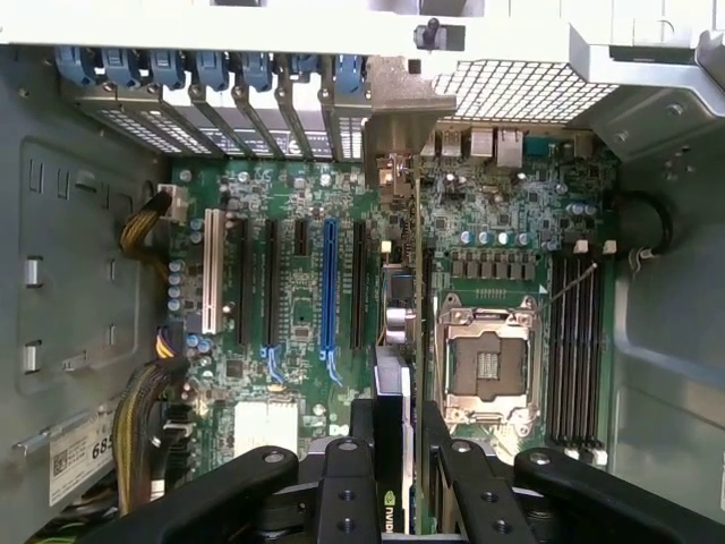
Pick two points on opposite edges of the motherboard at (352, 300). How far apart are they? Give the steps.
Physical size ≈ 31.7 cm
Edges: (168, 307), (611, 291)
Size in the image = √((611 − 168)² + (307 − 291)²) = 443 px
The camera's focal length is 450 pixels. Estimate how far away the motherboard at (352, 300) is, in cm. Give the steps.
Distance from the camera = focal length × physical size ÷ size in the image = 450 × 31.7 ÷ 443 = 32.2 cm
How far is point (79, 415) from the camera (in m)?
0.236
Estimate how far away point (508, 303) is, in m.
0.321
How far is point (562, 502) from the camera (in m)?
0.101
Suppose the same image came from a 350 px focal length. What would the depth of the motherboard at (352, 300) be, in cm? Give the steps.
Distance from the camera = focal length × physical size ÷ size in the image = 350 × 31.7 ÷ 443 = 25.0 cm
